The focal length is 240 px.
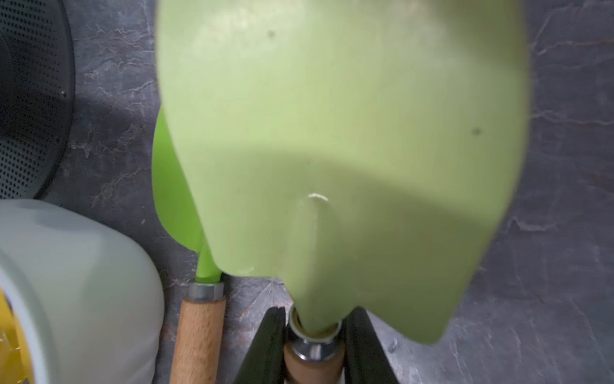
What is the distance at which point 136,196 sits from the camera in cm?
15.9

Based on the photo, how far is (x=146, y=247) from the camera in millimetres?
159

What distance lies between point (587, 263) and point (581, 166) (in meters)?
0.035

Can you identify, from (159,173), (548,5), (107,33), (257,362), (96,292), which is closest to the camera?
(257,362)

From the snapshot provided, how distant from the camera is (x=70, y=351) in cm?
9.8

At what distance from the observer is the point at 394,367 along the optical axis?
11.7 cm

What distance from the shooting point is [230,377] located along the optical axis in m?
0.145

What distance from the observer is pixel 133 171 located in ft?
0.522

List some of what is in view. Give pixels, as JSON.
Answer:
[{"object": "pale green shovel", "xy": [338, 127]}]

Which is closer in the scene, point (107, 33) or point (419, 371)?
point (419, 371)

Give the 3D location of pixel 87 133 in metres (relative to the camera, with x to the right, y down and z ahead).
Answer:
(-0.151, -0.037, 0.170)

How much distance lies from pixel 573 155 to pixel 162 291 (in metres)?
0.212

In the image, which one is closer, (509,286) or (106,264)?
(509,286)

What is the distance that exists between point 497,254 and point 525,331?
0.031 m

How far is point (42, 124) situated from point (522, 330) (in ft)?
1.014

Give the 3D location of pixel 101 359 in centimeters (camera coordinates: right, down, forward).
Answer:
(-9.2, 7.0, 11.2)

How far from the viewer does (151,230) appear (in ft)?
0.514

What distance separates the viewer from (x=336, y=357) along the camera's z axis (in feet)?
0.235
